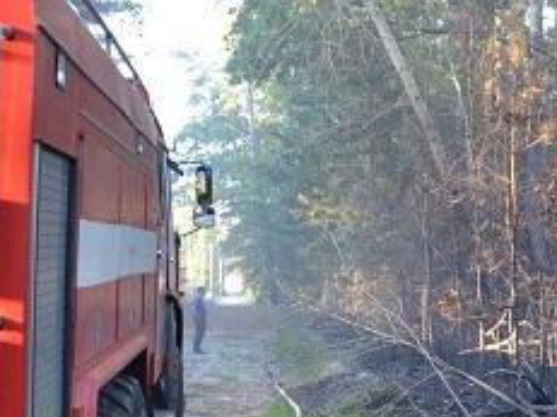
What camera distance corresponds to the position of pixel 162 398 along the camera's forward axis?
473 inches

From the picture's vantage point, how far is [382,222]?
3537 centimetres

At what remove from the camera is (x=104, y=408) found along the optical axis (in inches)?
322

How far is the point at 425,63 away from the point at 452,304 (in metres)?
8.23

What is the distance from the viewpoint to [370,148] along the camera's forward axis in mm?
34125

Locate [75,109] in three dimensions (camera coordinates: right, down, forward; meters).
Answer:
(-0.87, -0.43, 6.35)

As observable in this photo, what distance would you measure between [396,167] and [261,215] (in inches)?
1232

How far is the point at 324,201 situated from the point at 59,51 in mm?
33003

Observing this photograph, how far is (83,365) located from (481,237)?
15357 millimetres

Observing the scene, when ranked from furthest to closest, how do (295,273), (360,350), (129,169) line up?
(295,273) > (360,350) > (129,169)

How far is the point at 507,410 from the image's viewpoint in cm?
1310

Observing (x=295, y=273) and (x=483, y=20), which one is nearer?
(x=483, y=20)

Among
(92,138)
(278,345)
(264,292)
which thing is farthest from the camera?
(264,292)

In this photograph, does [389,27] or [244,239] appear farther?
[244,239]

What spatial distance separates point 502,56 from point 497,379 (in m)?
5.31

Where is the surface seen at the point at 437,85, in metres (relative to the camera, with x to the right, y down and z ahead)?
(3.37, -2.61, 30.37)

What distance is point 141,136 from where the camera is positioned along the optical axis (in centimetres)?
989

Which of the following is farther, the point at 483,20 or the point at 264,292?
the point at 264,292

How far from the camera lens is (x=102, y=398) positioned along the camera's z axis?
8.25 meters

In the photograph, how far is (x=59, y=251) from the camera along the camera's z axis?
19.9 ft

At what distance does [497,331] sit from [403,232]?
1290 cm

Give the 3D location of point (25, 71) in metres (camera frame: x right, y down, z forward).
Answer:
(-0.88, -0.48, 5.16)

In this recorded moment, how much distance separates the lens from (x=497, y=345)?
18.3 meters
